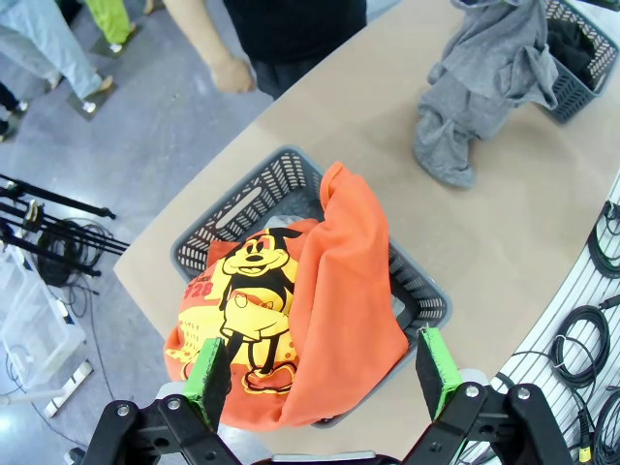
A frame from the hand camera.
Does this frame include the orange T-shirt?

yes

